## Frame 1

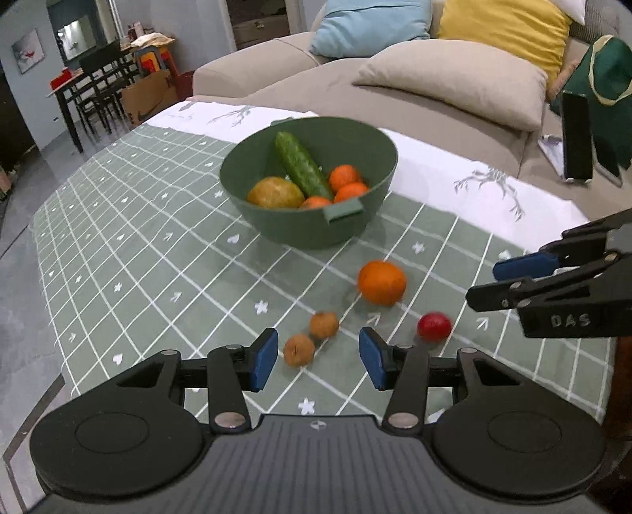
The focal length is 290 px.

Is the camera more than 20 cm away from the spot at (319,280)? Yes.
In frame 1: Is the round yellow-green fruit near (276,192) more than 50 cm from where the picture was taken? No.
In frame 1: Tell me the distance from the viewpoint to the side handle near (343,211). 23.4 cm.
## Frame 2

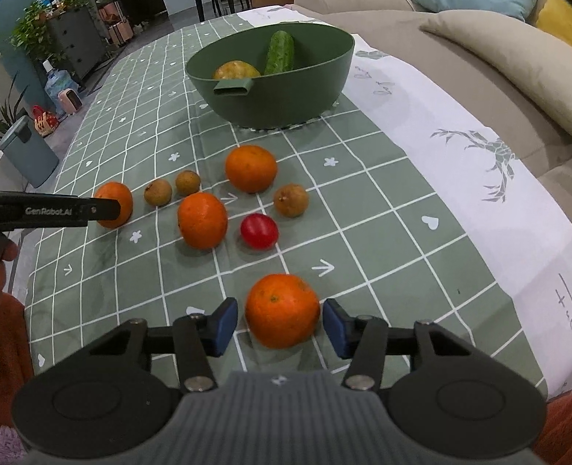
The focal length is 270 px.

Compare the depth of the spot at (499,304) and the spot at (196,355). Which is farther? The spot at (499,304).
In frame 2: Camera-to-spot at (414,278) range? 17.9 cm.
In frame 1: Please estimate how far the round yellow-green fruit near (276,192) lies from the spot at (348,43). 86.4 cm.
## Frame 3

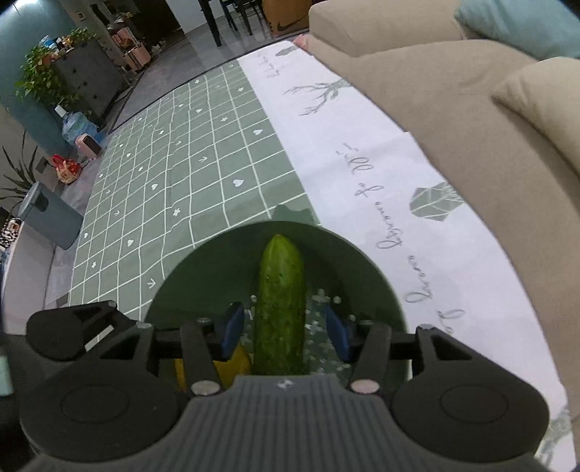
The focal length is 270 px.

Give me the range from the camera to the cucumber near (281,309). 18.9 cm.
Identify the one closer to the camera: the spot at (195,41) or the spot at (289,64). The spot at (289,64).
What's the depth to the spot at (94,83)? 200.0 cm.
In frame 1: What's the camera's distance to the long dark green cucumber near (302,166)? 33.5 cm.
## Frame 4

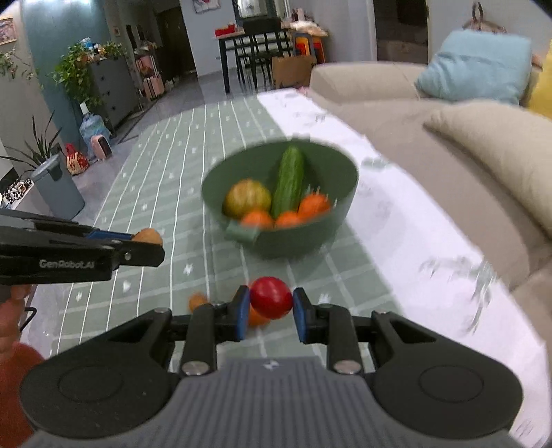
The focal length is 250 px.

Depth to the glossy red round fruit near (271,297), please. 13.4 cm.
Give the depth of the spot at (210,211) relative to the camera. 27.0 cm.
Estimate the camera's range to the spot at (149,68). 372.7 cm.
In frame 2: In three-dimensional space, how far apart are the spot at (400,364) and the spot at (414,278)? 6.2 cm.
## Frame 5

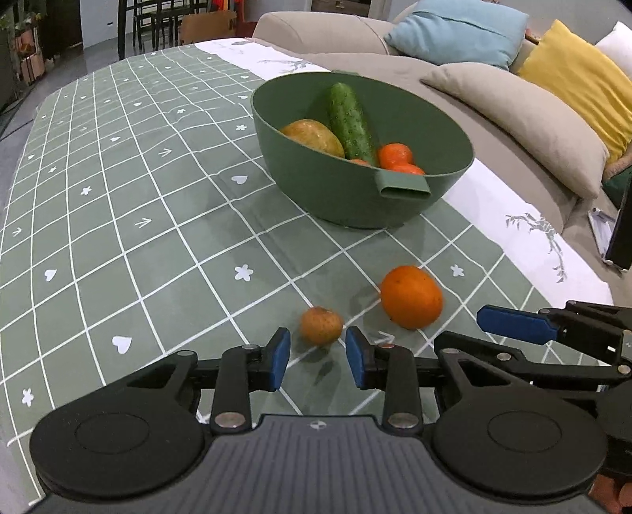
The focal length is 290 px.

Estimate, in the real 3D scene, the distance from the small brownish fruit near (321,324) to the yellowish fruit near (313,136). 14.9 cm.
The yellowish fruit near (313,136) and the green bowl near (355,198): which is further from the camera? The yellowish fruit.
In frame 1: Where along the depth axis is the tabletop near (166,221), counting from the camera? 38.3 cm.
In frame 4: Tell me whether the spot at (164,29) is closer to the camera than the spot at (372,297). No.
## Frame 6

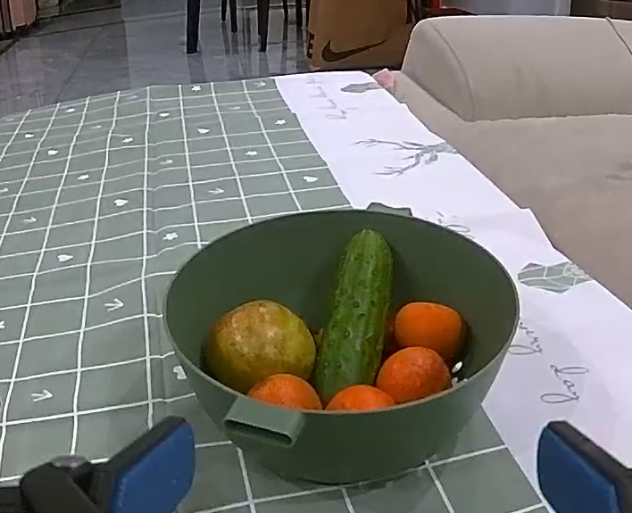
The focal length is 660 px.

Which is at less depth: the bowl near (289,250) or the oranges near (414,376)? The oranges.
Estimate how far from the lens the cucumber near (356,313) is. 39.2 cm.
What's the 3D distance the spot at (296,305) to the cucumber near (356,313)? 7.3 cm.
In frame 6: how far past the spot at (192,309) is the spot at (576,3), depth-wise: 271.0 cm.
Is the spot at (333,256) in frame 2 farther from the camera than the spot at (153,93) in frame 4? No.
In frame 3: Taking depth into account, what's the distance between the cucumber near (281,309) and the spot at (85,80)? 316.2 cm.
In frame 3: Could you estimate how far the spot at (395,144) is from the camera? 30.0 cm.
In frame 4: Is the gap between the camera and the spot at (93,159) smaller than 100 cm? No.
